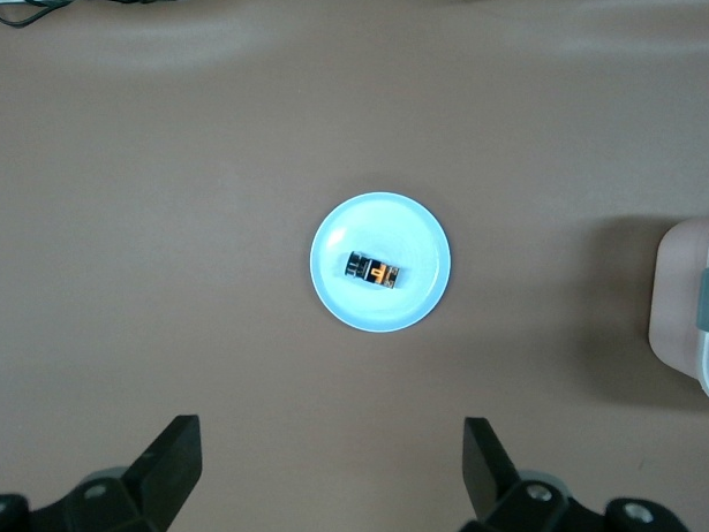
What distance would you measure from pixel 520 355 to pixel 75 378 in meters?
0.627

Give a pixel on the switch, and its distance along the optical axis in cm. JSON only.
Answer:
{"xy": [375, 270], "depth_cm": 57.4}

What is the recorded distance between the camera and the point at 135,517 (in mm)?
90

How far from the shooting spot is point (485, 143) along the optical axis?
59.8 cm

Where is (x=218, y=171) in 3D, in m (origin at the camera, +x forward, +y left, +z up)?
(0.618, 0.187, 0.131)

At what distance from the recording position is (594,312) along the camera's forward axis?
0.595 metres

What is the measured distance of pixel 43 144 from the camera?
63.0 cm

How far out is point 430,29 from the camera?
0.597 meters

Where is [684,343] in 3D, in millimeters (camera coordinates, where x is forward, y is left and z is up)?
(493, -371, -88)

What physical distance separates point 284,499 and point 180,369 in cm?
23.5

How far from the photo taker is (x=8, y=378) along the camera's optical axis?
64.1 cm

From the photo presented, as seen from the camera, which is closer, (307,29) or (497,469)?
(497,469)

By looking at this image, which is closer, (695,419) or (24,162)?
(695,419)

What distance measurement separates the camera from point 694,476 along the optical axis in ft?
1.947

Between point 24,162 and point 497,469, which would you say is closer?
point 497,469

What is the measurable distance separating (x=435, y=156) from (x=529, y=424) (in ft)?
1.275

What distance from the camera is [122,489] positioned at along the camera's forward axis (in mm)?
106
